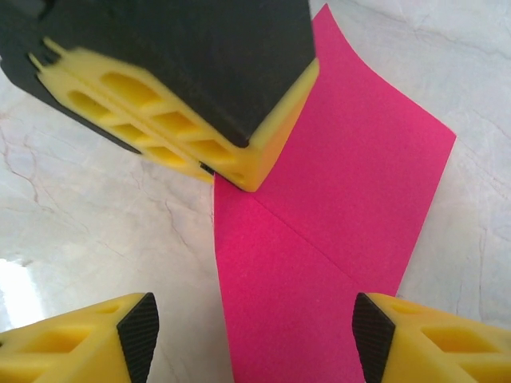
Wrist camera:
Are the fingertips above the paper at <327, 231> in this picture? No.
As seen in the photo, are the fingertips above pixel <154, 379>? Yes.
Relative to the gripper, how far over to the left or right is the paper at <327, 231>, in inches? 1.2 in to the right.
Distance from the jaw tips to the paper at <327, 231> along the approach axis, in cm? 4.8 cm.
